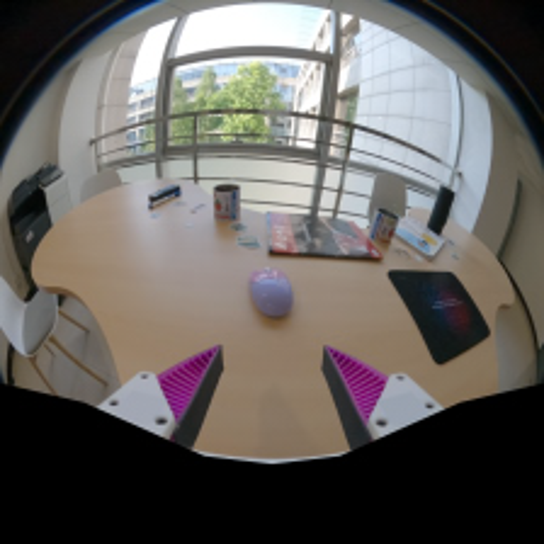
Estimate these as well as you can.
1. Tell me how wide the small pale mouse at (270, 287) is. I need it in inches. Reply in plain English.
That'd be about 2 inches.
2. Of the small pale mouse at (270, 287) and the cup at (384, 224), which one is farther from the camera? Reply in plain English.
The cup is further.
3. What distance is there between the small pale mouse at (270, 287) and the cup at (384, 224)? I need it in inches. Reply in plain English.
Around 15 inches, point to point.
